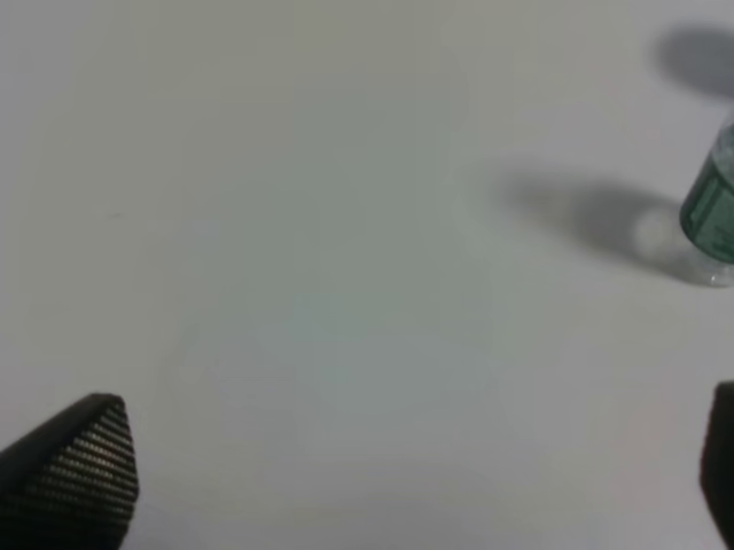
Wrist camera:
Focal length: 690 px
depth at the surface at (574,304): 12.5 inches
farthest of the surface at (580,227) and the bottle at (717,211): The surface at (580,227)
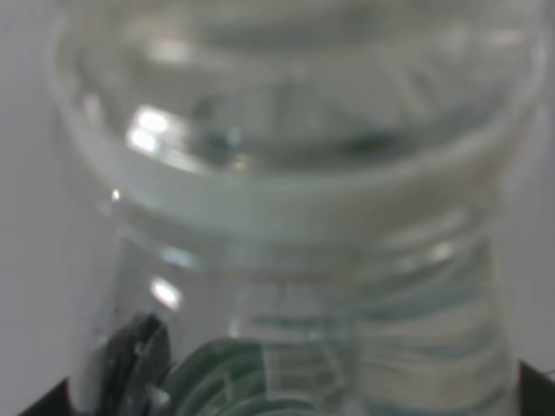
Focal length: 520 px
depth at the surface at (12,383): 10.7 inches
